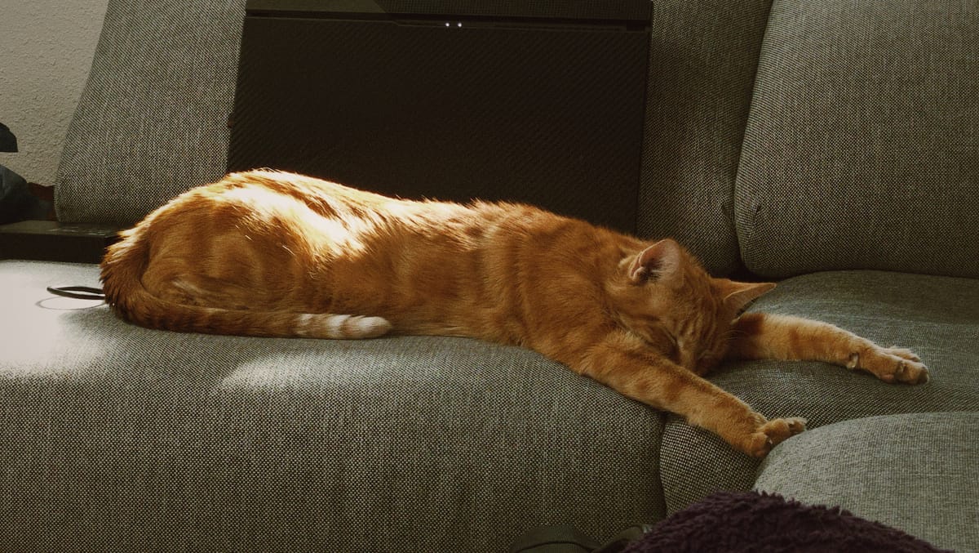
* **camera-to-dark rectangular panel distance:** 47 inches
* **the orange tabby cat located at (466,288) z-depth:** 41 inches
* **Distance (the orange tabby cat located at (466,288), the dark rectangular panel located at (449,111)):** 9 inches
* **nearer the camera, the spot at (782,124) or the spot at (834,406):** The spot at (834,406)
* **the spot at (351,331) z-depth:** 39 inches
* **distance the spot at (834,406) to the spot at (610,26):** 17 inches
* **the spot at (610,26) z-depth:** 47 inches
